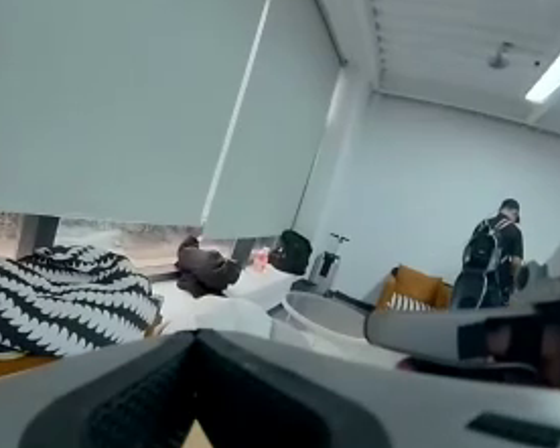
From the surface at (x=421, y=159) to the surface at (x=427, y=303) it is 169 centimetres.
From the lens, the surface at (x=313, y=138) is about 296 centimetres away.
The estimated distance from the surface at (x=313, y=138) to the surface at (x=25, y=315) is 287 centimetres.
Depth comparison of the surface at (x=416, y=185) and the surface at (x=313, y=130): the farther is the surface at (x=416, y=185).
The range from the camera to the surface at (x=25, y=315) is 36 centimetres.
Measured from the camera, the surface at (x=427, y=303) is 350 centimetres away.
